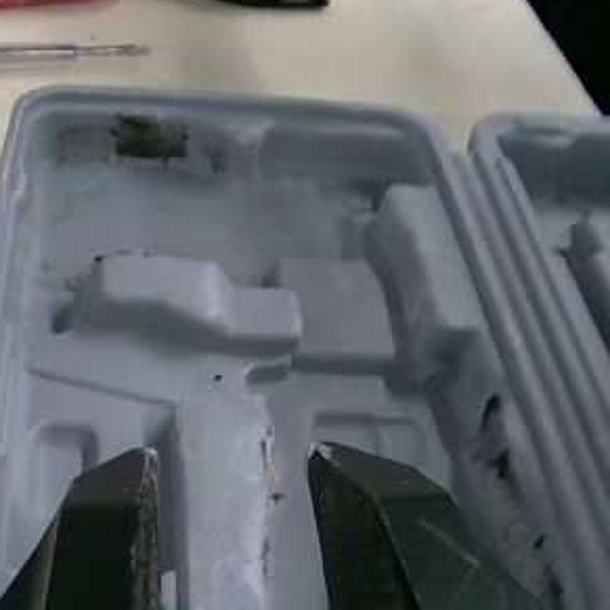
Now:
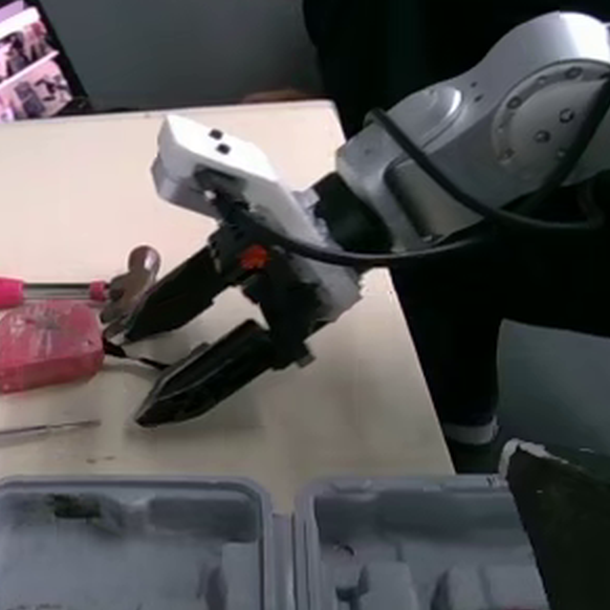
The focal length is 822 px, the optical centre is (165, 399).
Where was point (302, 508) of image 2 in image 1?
[487, 147]
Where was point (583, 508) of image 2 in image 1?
on the gripper
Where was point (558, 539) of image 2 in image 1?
on the gripper
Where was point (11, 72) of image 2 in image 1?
out of view
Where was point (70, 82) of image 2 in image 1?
out of view
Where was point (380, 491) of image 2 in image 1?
[581, 133]
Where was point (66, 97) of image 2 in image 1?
out of view
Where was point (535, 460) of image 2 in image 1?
on the gripper
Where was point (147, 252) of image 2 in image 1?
out of view
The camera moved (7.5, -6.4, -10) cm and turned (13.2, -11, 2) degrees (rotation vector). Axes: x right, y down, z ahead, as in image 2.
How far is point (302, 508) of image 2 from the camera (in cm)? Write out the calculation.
In image 1: (487, 147)
Lens distortion: small
With the camera's turn undone = (487, 147) rotated by (-13.2, 11, -2) degrees = (660, 316)
Shift in x = 660 - 302 = 358 px
Pixels from centre = 660 - 165 = 495 px
Depth = (focal length × move right - pixels from centre × move ahead) / shift = (822 × 7.5 - 495 × (-10)) / 358 = (6165 - (-4950)) / 358 = 11115 / 358 = 31.0 cm
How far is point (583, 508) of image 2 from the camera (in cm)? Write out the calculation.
In image 1: it moves with the camera, so can't triangulate
Depth ≈ 8.6 cm
